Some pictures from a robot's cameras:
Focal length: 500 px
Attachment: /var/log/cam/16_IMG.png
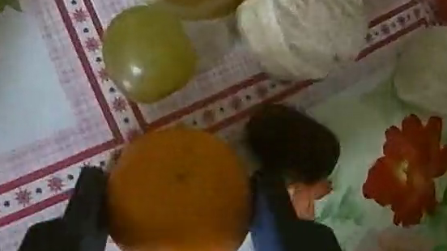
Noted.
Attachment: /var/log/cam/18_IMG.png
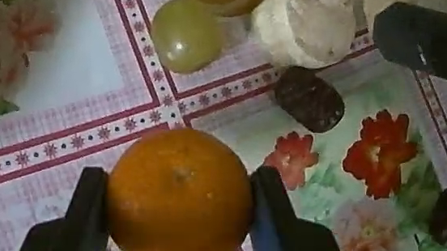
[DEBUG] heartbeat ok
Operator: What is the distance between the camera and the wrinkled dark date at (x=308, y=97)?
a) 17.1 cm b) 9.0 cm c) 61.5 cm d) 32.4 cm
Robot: a) 17.1 cm
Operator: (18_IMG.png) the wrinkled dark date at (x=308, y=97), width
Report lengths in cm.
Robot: 1.8 cm.
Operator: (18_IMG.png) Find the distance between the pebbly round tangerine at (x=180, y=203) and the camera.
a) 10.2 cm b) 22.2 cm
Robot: a) 10.2 cm
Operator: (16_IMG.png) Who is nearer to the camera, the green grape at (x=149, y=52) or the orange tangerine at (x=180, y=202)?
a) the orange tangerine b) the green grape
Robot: a) the orange tangerine
